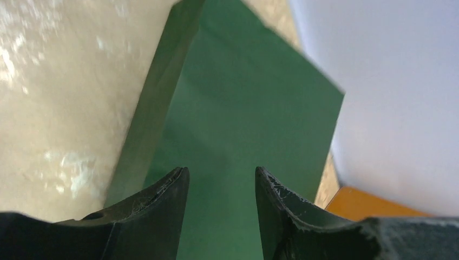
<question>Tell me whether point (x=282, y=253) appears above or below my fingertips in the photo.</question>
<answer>Below.</answer>
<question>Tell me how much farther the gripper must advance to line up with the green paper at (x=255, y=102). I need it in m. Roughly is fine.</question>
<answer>0.09 m.</answer>
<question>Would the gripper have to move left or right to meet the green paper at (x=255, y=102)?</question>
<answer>Right.</answer>
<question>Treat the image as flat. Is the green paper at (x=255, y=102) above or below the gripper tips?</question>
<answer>Above.</answer>
